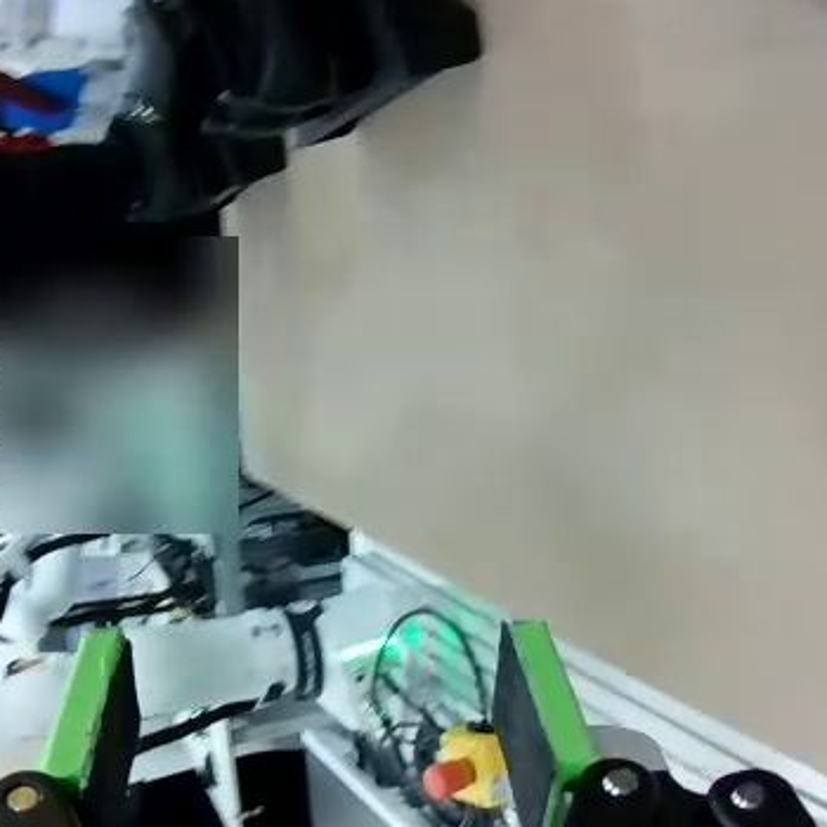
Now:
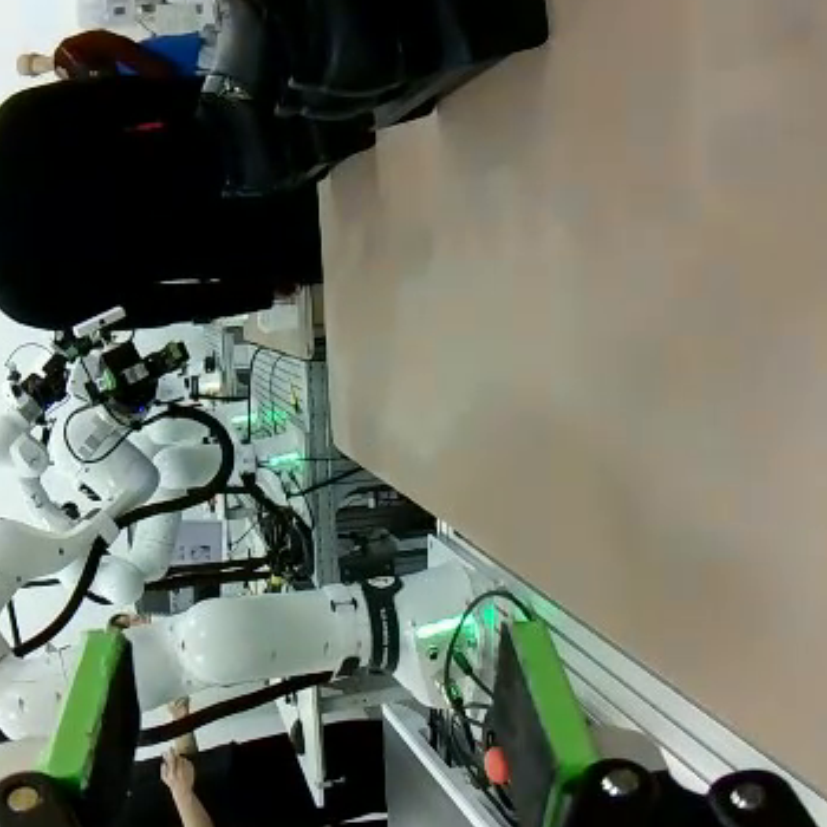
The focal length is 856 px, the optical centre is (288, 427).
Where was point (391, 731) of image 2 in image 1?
[313, 758]
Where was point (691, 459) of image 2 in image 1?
[647, 459]
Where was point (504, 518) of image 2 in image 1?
[440, 533]
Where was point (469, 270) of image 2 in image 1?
[394, 287]
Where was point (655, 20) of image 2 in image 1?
[601, 32]
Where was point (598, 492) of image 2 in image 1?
[546, 499]
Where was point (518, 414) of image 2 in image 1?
[453, 428]
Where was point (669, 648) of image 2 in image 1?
[632, 647]
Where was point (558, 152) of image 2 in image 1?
[494, 165]
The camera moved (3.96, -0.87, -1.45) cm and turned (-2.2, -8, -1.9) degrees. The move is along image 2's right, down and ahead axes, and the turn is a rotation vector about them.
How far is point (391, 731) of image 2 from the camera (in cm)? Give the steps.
Same point in image 1: (313, 758)
Lens distortion: too large to triangulate
Estimated depth: about 131.4 cm
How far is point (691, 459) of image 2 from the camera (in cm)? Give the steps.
Same point in image 1: (647, 459)
Lens distortion: too large to triangulate
Estimated depth: about 42.3 cm
